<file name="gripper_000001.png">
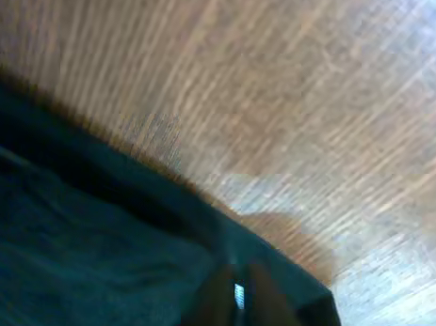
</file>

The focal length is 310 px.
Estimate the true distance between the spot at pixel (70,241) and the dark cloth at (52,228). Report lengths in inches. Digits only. 0.3
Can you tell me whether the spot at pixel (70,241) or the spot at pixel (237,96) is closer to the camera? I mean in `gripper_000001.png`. spot at pixel (237,96)
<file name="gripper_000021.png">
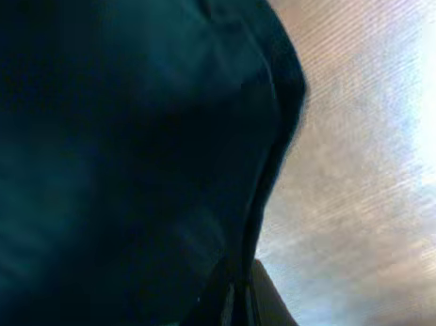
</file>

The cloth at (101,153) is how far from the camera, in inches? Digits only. 8.2
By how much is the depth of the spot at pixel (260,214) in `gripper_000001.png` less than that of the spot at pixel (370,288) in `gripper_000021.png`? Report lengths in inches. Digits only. 3.6
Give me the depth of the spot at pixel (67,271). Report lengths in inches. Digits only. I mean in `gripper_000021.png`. 10.5
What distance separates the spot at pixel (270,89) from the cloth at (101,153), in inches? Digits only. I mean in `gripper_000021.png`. 4.7
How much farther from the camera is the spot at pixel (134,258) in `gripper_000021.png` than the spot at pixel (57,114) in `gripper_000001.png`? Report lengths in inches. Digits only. 5.7
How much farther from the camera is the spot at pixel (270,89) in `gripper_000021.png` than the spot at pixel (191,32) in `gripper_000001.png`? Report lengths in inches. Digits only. 3.4
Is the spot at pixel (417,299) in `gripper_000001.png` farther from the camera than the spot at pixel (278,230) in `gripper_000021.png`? no
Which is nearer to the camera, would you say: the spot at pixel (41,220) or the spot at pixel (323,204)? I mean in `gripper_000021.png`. spot at pixel (323,204)
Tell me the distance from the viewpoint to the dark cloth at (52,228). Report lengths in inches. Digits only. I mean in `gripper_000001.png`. 5.1
